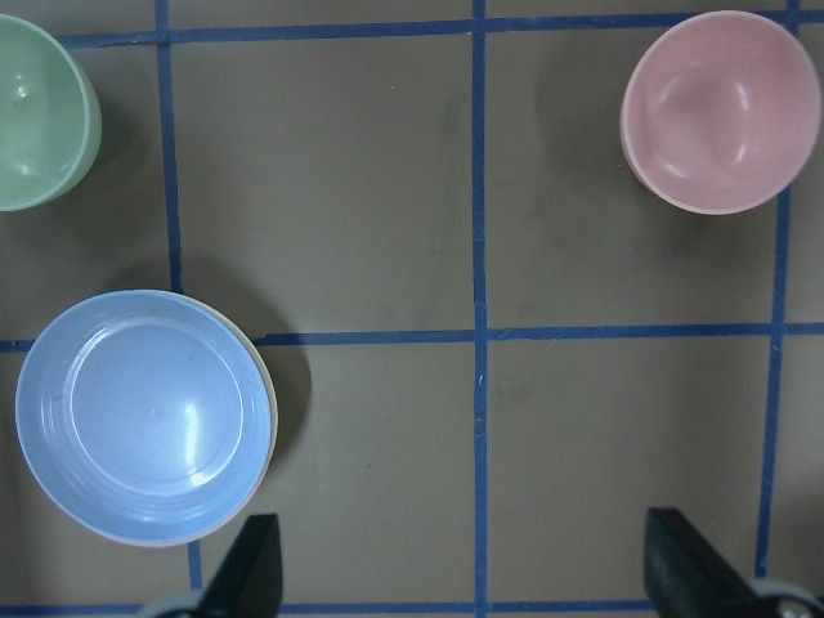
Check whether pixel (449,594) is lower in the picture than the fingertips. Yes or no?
Yes
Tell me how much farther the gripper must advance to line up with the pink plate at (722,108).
12.2 inches
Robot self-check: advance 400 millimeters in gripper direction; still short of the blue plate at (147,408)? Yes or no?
No
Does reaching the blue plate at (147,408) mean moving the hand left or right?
Left
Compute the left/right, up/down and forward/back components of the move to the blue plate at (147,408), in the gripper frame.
9.3 inches to the left, 2.2 inches down and 13.0 inches forward
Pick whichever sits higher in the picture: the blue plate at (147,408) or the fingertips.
The blue plate at (147,408)
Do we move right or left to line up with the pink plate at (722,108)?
Right
